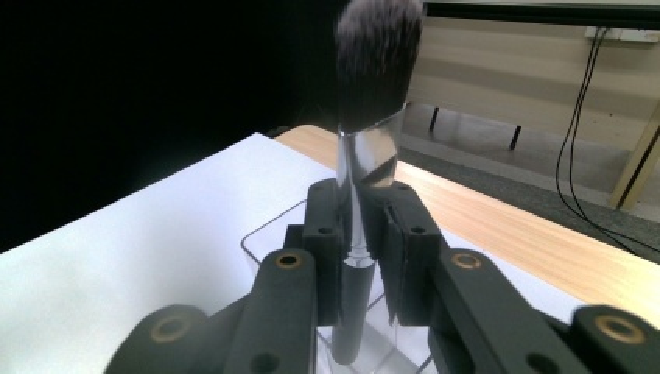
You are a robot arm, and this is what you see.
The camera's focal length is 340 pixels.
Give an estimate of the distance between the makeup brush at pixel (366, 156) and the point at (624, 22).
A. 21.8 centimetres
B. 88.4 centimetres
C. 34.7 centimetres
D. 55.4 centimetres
B
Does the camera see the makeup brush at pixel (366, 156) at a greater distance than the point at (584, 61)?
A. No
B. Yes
A
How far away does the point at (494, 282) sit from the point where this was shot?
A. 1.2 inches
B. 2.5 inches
B
